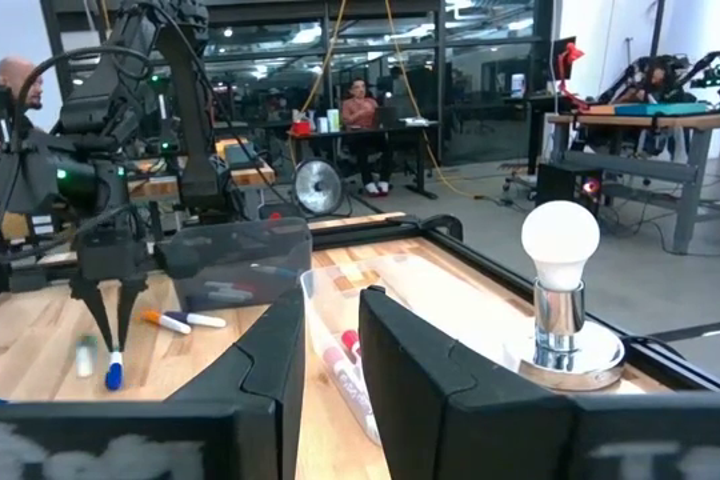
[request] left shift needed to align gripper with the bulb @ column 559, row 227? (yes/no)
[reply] no
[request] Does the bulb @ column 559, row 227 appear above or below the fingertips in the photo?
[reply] above
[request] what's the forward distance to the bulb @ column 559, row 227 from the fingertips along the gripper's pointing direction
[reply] 0.242 m
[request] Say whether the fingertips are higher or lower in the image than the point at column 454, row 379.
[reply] higher
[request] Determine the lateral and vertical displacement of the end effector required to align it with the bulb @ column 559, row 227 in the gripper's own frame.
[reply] 0.206 m to the right; 0.063 m down
